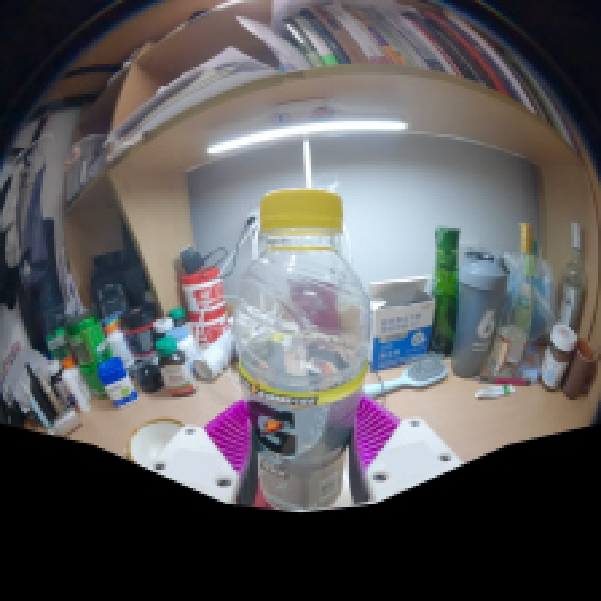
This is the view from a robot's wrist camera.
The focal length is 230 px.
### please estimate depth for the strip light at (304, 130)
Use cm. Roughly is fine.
28cm.

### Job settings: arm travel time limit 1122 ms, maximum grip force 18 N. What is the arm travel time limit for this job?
The arm travel time limit is 1122 ms.

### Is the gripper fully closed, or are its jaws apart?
Jaws apart, around a bottle

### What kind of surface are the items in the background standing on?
A light wooden desk

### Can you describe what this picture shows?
A gripper with purple pads is around a clear plastic bottle in front of a cluttered desk with bottles, containers and a shelf of books and papers.

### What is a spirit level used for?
It is used to check whether a surface is perfectly horizontal or vertical.

